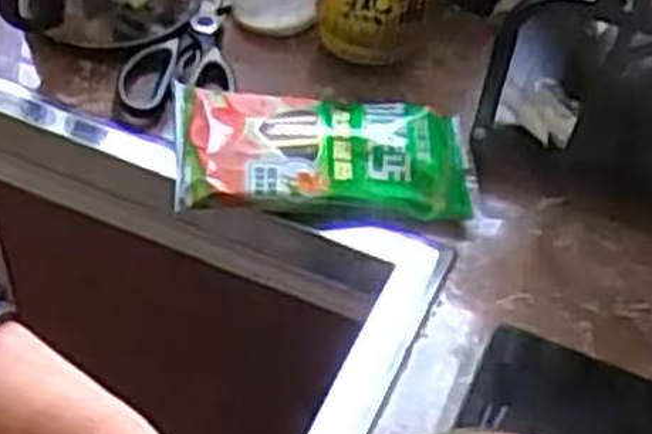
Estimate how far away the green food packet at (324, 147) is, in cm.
72.2
